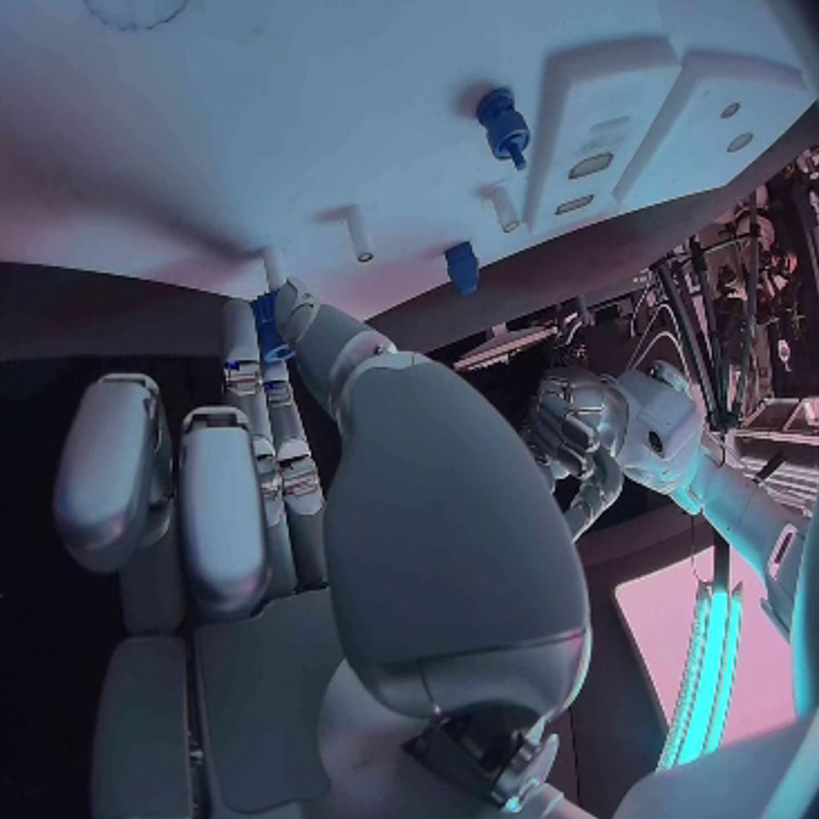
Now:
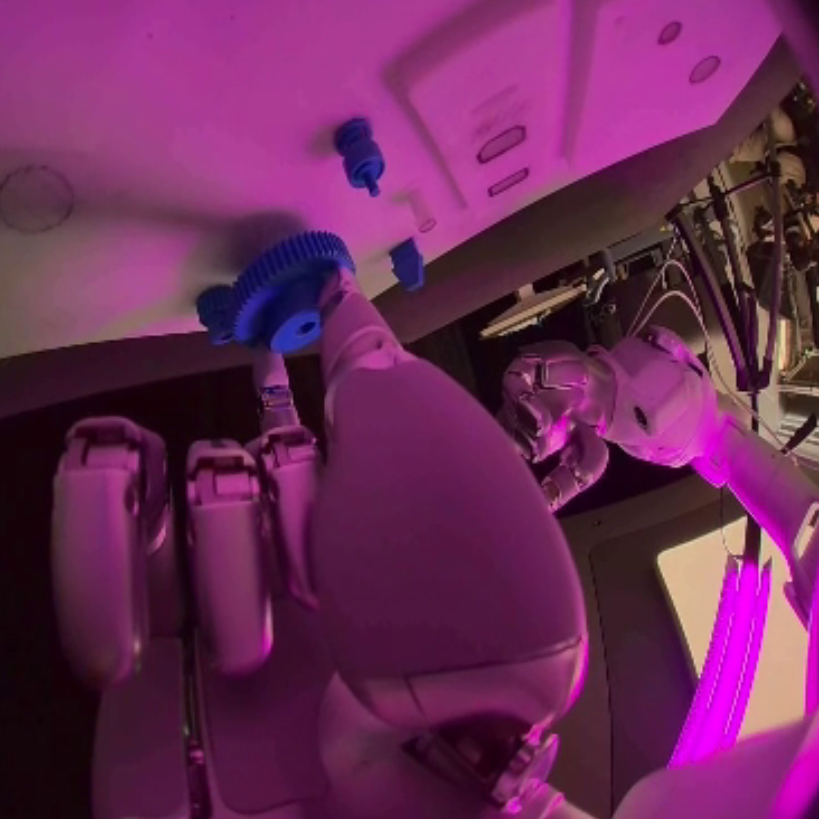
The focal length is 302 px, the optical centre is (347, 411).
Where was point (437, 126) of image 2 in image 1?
[565, 129]
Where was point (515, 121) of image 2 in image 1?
[610, 149]
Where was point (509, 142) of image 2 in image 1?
[596, 165]
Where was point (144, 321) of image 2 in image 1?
[177, 257]
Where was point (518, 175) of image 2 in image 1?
[583, 200]
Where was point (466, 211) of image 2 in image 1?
[520, 226]
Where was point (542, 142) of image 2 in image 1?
[614, 175]
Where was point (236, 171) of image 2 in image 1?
[387, 82]
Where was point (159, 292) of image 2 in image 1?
[216, 216]
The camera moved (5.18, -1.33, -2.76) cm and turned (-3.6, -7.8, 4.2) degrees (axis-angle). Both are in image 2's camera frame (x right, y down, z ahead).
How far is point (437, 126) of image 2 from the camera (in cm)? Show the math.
Match in image 1: (565, 129)
Lens distortion: too large to triangulate
Estimated depth ≈ 8.6 cm
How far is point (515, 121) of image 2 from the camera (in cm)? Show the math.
Match in image 1: (610, 149)
Lens distortion: too large to triangulate
Estimated depth ≈ 8.9 cm
